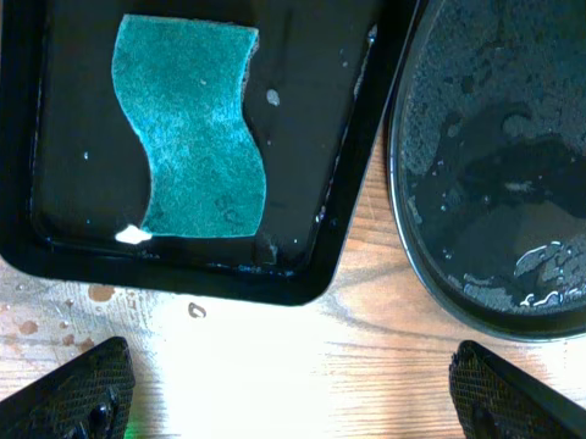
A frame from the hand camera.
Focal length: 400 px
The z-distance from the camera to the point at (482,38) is 25.8 centimetres.
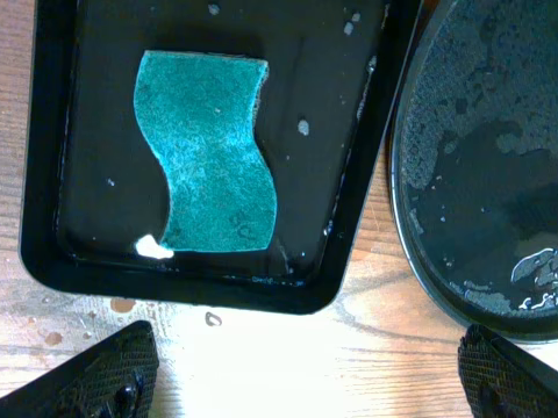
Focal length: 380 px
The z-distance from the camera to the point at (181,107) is 23.4 centimetres.
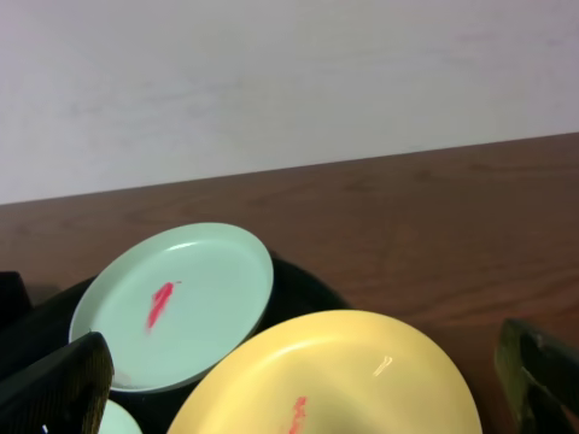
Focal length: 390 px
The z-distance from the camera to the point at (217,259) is 39.2 centimetres.
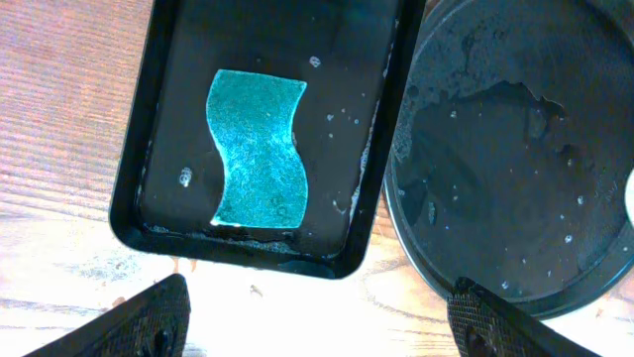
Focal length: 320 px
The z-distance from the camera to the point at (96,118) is 23.7 centimetres.
